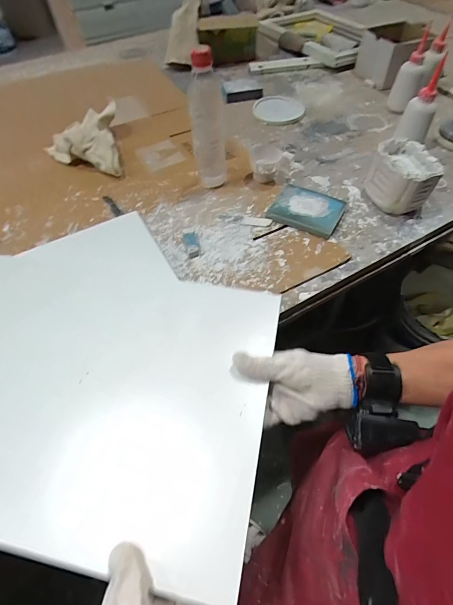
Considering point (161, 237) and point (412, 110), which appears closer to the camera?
point (161, 237)

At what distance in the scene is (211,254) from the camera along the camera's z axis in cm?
55.8

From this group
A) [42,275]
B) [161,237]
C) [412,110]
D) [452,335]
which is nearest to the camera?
[42,275]

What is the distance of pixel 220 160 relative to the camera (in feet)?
1.980

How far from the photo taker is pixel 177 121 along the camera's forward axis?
2.501 feet

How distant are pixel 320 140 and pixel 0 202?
68.5 centimetres

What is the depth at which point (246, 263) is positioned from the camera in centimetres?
54.1

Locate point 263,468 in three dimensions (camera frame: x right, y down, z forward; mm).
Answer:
(121, 535, 1076)

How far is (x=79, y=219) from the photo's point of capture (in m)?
0.607

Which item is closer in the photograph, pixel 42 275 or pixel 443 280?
pixel 42 275

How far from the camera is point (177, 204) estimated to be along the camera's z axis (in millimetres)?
629

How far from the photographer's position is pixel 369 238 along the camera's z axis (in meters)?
0.571

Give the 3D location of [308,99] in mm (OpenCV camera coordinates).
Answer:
(211, -521, 853)

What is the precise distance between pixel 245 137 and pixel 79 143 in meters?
0.357

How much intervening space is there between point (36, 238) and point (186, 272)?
28.9cm

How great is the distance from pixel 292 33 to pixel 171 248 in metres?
1.015

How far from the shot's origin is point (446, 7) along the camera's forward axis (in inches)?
48.37

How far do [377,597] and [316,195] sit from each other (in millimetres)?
558

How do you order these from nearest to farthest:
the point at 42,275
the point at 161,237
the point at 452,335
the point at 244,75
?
1. the point at 42,275
2. the point at 161,237
3. the point at 244,75
4. the point at 452,335

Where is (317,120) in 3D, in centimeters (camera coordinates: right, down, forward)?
(22.3, -44.5, 81.1)

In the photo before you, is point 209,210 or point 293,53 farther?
point 293,53

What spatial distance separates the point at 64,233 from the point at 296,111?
2.153 feet

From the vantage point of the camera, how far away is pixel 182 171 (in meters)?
0.681
